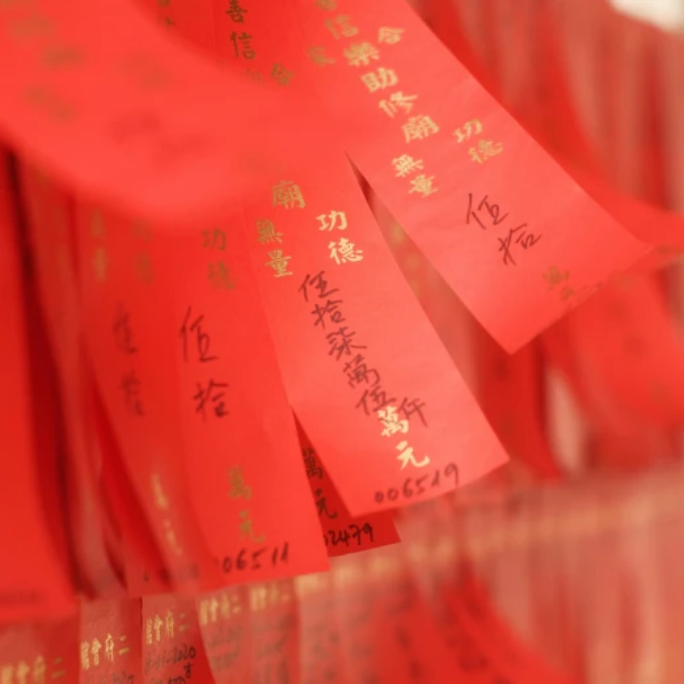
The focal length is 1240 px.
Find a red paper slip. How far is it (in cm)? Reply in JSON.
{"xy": [71, 371], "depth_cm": 49.0}
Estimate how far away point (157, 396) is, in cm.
45.8
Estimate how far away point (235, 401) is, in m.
0.460
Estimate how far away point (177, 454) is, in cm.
45.9
